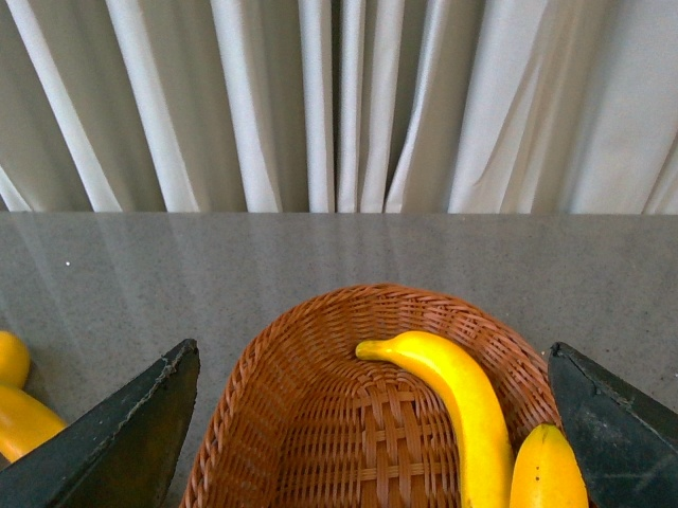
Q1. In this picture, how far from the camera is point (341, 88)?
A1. 56.3 cm

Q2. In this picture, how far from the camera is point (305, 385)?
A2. 37.0 cm

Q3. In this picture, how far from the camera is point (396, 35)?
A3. 51.4 cm

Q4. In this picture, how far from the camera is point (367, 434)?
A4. 32.8 cm

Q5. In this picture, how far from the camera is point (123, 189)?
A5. 69.8 cm

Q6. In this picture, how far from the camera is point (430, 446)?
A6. 32.1 cm

